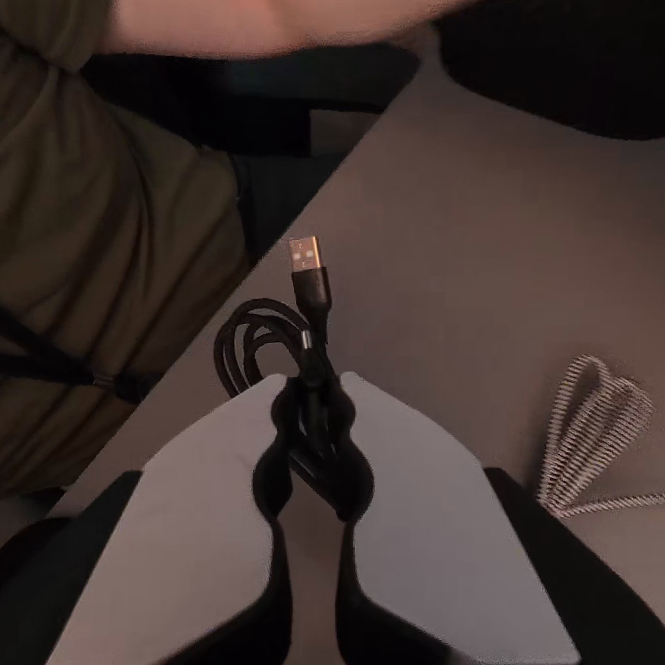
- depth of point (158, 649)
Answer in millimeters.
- 60 millimetres
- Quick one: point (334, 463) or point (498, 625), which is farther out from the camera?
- point (334, 463)
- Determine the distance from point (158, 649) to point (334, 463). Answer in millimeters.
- 81 millimetres
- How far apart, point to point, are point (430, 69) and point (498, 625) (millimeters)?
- 429 millimetres
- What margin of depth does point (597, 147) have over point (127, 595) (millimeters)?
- 295 millimetres
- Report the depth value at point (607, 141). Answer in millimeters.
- 363 millimetres
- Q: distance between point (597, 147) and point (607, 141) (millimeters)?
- 6 millimetres
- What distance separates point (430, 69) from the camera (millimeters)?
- 426 millimetres
